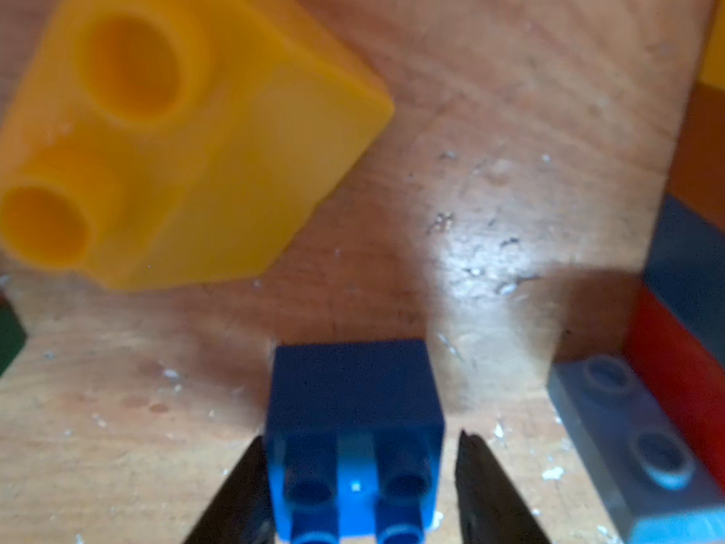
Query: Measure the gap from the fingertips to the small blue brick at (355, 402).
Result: It's 2.5 cm.
